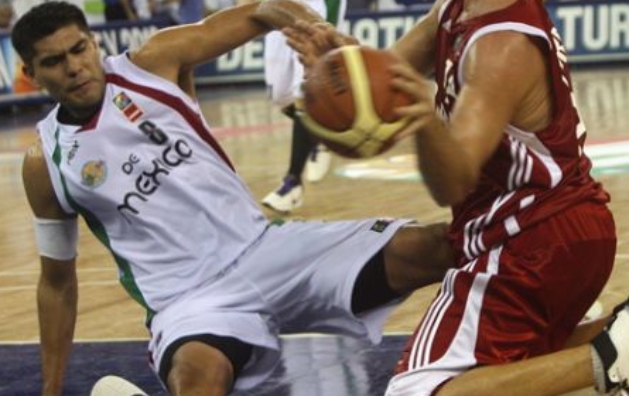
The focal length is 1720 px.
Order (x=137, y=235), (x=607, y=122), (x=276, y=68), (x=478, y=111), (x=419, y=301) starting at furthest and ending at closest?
(x=607, y=122) → (x=276, y=68) → (x=419, y=301) → (x=137, y=235) → (x=478, y=111)

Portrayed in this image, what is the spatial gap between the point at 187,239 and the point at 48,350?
1.96ft

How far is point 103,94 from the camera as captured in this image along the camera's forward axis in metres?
5.72

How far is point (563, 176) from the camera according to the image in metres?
5.32

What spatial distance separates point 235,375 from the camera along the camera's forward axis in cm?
550

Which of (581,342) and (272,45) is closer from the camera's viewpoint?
(581,342)

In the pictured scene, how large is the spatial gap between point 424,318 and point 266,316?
566 millimetres

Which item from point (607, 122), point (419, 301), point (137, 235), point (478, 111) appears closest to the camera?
point (478, 111)

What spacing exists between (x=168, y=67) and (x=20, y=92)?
14308 mm

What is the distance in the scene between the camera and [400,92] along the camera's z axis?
442cm

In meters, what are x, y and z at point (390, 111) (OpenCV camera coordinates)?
(0.20, -0.22, 4.40)

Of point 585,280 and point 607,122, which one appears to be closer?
point 585,280

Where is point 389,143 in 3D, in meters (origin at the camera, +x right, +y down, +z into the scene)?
(0.19, -0.14, 4.42)

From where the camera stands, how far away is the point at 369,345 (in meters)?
6.78

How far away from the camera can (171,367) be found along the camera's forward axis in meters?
5.41

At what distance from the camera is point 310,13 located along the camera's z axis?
580 cm

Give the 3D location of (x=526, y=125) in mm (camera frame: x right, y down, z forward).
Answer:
(645, -221, 5214)

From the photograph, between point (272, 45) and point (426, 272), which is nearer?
point (426, 272)

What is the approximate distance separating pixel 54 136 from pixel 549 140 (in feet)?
5.43

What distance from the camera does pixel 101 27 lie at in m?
20.9

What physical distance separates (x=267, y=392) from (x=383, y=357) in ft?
2.04

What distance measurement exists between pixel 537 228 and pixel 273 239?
94 centimetres

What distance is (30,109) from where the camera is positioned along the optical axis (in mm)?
20181
